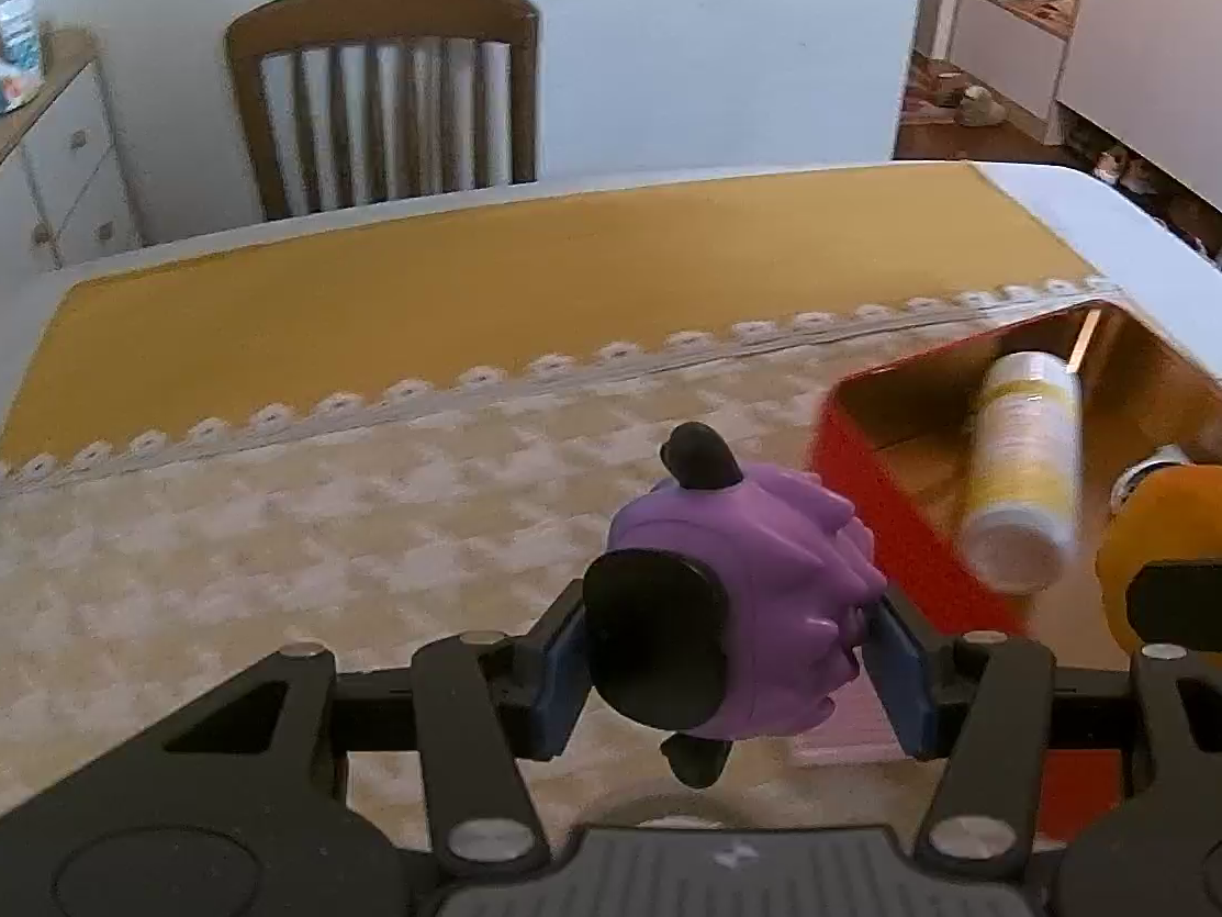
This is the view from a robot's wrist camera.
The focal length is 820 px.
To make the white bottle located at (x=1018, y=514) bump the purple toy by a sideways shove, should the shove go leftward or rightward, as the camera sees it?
leftward

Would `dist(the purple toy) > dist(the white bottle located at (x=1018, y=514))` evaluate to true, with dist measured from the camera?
no

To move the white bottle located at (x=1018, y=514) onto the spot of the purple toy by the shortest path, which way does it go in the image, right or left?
left

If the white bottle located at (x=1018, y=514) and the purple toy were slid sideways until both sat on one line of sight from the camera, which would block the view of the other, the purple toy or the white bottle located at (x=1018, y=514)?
the purple toy

